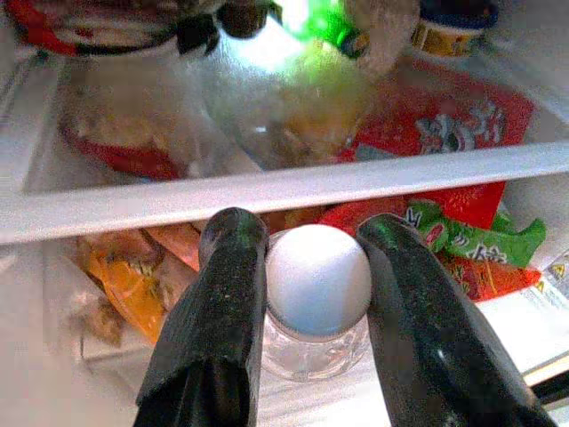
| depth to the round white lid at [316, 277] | 8.7 cm |
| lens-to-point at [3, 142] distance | 27.7 cm |
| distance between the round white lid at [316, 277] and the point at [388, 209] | 34.4 cm |
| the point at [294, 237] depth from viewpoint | 9.3 cm |
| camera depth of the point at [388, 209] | 41.3 cm |
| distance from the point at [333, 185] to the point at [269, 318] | 21.8 cm |
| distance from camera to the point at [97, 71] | 38.5 cm |
